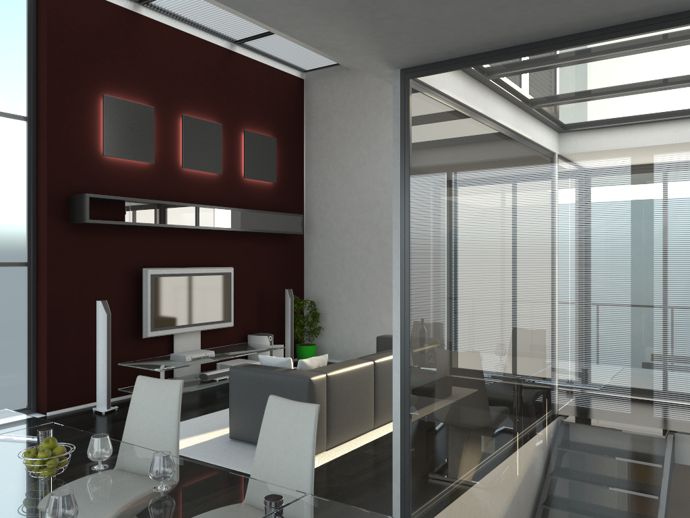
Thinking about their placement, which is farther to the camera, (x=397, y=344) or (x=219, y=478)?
(x=397, y=344)

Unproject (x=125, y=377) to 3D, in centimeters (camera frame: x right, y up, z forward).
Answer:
(-253, -137, 690)

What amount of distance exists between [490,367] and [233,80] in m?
6.45

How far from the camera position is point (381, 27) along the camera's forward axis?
9.27ft

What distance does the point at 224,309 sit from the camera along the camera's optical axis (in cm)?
791

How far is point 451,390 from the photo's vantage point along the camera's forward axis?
3.28 meters

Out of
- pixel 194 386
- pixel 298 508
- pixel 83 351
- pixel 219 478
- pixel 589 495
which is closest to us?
pixel 298 508

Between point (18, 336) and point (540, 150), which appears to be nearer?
point (540, 150)

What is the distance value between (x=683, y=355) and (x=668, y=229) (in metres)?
0.56

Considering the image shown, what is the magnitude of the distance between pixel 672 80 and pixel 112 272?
5860mm

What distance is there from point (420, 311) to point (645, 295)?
3.78 feet

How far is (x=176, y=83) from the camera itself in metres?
7.51

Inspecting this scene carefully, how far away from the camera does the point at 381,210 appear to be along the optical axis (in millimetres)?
8822

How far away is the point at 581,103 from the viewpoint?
114 inches

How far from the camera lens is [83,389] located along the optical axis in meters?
6.47

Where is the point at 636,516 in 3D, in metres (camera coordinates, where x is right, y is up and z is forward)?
(1.34, -1.19, 2.76)

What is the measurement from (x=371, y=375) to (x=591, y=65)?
345 cm

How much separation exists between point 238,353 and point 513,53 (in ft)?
17.7

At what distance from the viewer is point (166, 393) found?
3.17 metres

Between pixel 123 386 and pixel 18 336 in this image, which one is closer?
pixel 18 336

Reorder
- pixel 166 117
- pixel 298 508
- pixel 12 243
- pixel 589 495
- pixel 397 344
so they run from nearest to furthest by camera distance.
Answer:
1. pixel 298 508
2. pixel 589 495
3. pixel 397 344
4. pixel 12 243
5. pixel 166 117

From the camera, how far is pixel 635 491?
2757 millimetres

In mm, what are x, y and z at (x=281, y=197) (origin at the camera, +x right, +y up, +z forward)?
(-978, 936, 9174)
